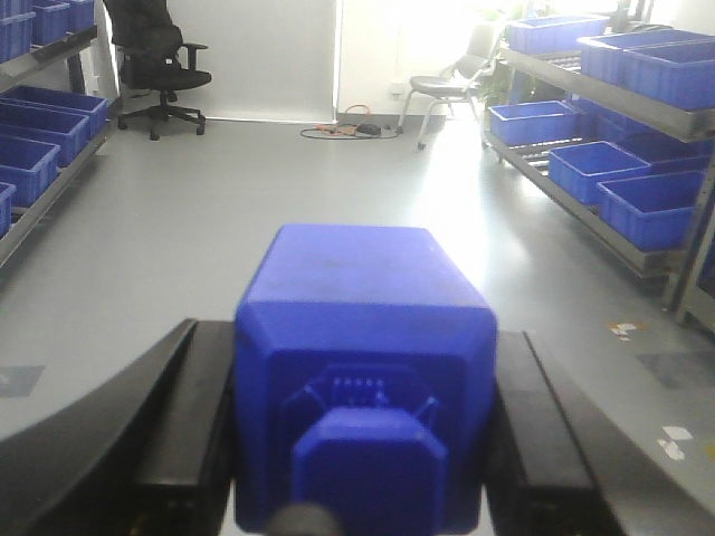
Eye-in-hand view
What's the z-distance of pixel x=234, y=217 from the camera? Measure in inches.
103.7 inches

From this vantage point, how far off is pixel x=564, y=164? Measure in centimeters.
254.7 centimeters

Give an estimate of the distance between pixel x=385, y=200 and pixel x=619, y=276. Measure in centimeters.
115.9 centimeters

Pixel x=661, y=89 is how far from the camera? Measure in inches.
77.0 inches

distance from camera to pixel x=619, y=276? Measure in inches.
90.0 inches

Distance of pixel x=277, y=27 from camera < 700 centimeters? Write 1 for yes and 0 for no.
1

